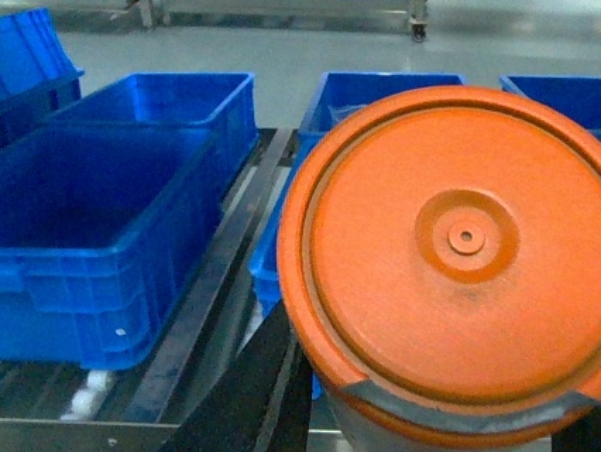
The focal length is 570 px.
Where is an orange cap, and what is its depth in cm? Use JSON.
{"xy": [471, 273], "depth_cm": 6.6}
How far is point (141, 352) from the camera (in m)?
0.66
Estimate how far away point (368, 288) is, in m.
0.07
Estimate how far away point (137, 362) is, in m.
0.64
